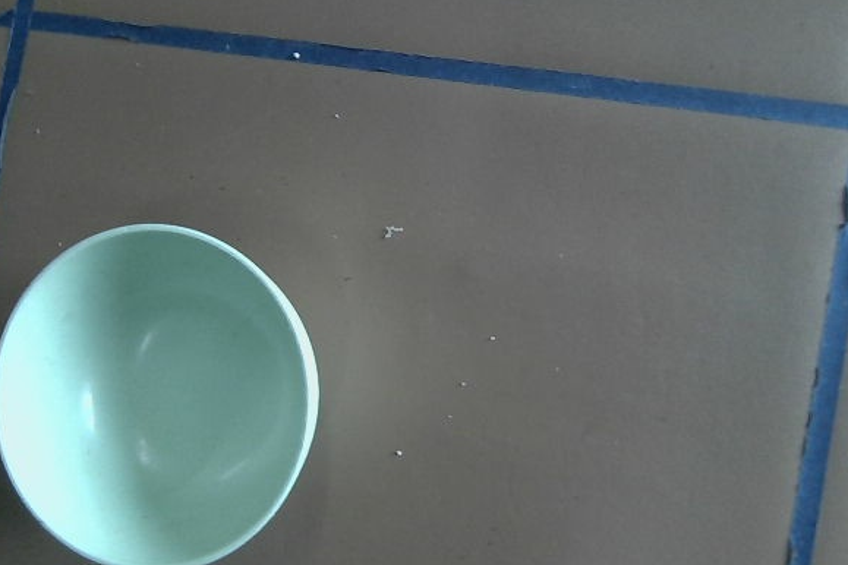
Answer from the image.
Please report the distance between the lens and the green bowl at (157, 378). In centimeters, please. roughly 31.4 centimeters
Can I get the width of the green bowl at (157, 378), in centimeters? roughly 13.4 centimeters
